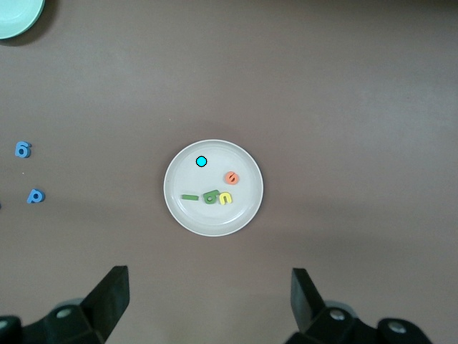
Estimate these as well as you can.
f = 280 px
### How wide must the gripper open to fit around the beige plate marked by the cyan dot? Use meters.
0.200 meters

